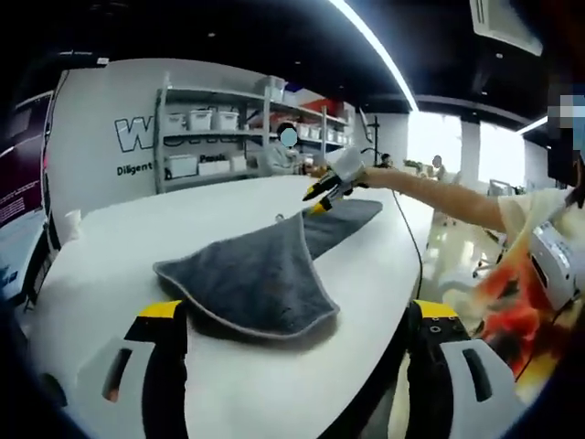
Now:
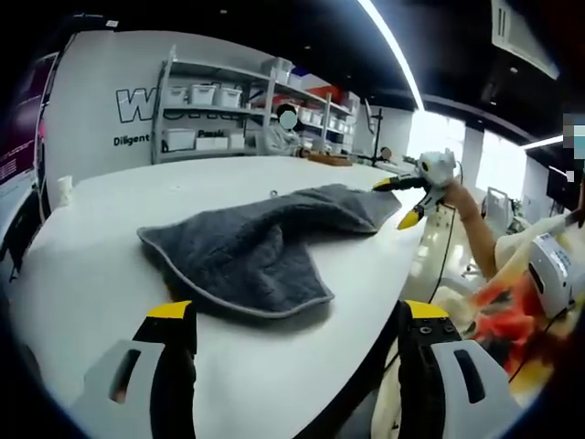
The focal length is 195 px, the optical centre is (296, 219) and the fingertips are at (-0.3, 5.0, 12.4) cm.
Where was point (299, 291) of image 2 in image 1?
[308, 310]
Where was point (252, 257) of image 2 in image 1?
[263, 282]
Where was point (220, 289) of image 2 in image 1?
[236, 315]
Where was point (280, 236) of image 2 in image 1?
[288, 259]
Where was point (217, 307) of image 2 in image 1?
[236, 333]
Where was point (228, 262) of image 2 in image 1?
[240, 289]
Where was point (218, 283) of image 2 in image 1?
[233, 311]
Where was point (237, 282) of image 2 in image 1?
[250, 307]
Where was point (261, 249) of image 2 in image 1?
[271, 273]
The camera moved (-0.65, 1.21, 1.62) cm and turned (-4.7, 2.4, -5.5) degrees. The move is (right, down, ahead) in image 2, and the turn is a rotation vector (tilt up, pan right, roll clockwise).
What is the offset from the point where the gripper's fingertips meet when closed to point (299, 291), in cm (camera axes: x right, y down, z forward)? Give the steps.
Same point in image 1: (308, 310)
Lens distortion: small
Without the rotation = (308, 310) rotated by (4.7, -2.4, 5.5) degrees = (292, 291)
Parallax in x = 292 - 299 = -7 px, too small to triangulate
Estimated depth: about 20.2 cm
Right of the camera: about 0.4 cm
Down from the camera: about 7.9 cm
Offset = (right, down, depth) - fingertips = (0.4, 7.9, 20.2) - (-0.3, 5.0, 12.4) = (0.7, 2.9, 7.8) cm
If I closed now, would that point be between the fingertips? no
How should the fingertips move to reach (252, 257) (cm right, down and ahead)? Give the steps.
Same point in image 1: (263, 282)
Lens distortion: small
Without the rotation = (263, 282) rotated by (4.7, -2.4, 5.5) degrees = (250, 261)
Parallax in y = 261 - 257 = 4 px, too small to triangulate
Estimated depth: about 22.3 cm
Right of the camera: about -5.1 cm
Down from the camera: about 4.5 cm
Offset = (right, down, depth) - fingertips = (-5.1, 4.5, 22.3) - (-0.3, 5.0, 12.4) = (-4.8, -0.5, 9.9) cm
If I closed now, would that point be between the fingertips? no
